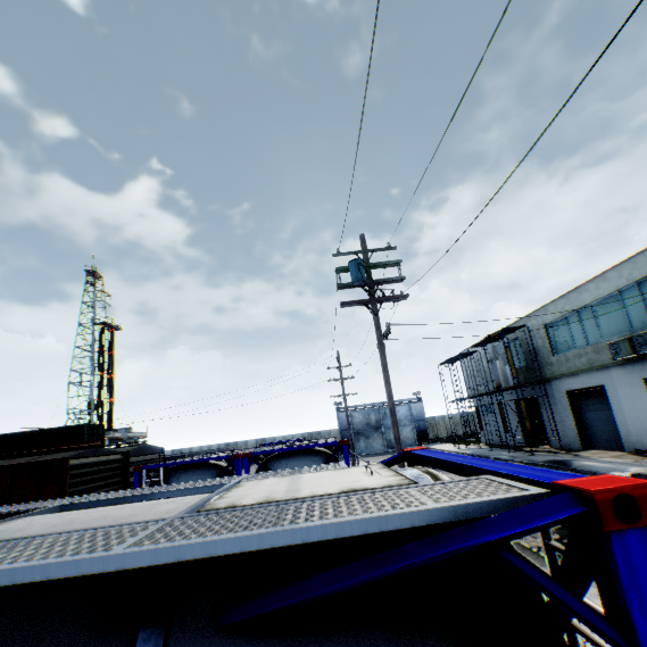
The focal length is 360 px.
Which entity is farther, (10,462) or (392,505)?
(10,462)

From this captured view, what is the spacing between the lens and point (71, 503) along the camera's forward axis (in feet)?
10.5

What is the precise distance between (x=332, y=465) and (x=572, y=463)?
21.7 metres

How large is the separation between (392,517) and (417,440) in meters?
49.4

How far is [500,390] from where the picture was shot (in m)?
29.1

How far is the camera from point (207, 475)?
994 cm

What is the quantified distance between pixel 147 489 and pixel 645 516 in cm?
392

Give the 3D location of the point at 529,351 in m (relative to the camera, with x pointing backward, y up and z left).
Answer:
(-26.82, -2.14, -14.96)

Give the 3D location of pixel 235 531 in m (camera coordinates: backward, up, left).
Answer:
(-1.47, -0.87, 0.36)

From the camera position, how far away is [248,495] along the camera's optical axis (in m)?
2.36

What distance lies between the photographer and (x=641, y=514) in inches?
48.5

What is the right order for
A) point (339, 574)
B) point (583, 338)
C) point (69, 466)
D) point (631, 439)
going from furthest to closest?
point (583, 338)
point (631, 439)
point (69, 466)
point (339, 574)

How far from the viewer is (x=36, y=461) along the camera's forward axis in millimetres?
10426

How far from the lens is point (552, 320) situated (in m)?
25.6

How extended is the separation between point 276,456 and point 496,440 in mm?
32250

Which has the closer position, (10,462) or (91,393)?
(10,462)

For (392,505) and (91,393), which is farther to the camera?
(91,393)

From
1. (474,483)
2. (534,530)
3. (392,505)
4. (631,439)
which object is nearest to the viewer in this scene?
(534,530)

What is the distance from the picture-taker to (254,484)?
2.87 metres

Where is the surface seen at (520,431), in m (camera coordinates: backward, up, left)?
(-31.27, -9.35, -16.85)

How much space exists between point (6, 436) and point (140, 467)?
24290 millimetres

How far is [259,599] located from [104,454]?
13.7 meters

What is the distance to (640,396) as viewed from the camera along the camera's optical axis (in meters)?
19.5
